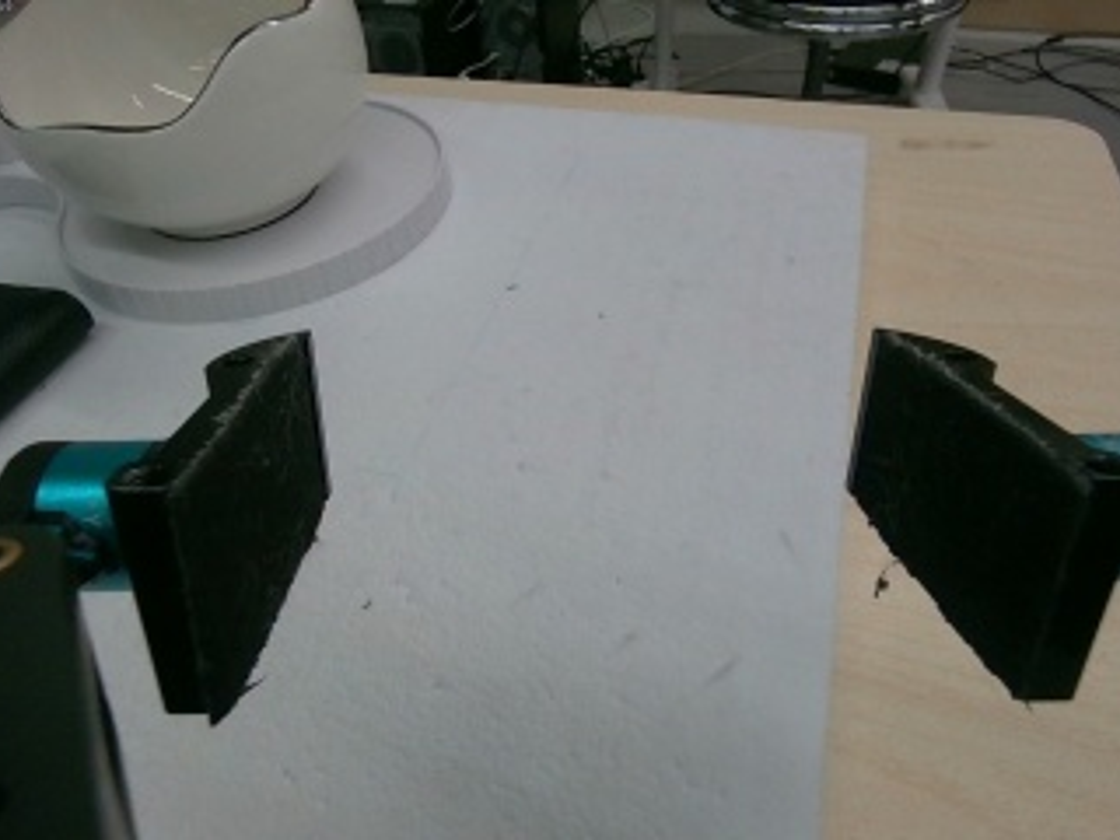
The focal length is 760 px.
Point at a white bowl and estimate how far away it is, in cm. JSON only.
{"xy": [257, 61], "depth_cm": 24.4}
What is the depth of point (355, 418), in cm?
24.3
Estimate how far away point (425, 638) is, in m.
0.186
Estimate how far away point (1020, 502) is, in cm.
7.7
